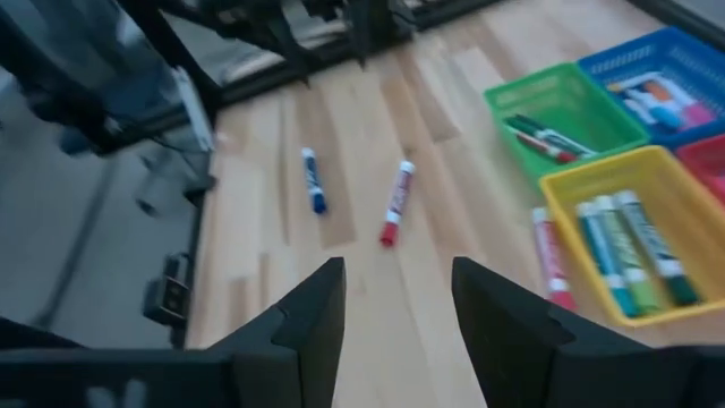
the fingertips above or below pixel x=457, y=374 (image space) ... Above
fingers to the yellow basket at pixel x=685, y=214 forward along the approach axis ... 0.211 m
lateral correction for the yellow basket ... Right: 0.281 m
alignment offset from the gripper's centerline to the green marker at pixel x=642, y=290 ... Right: 0.225 m; down: 0.119 m
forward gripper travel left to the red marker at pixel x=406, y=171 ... 0.362 m
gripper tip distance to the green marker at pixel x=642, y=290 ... 0.305 m
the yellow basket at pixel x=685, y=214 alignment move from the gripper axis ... Right: 0.281 m; down: 0.067 m
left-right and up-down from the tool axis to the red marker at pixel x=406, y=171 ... Right: 0.043 m; down: 0.069 m
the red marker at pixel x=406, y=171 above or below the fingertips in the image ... Above
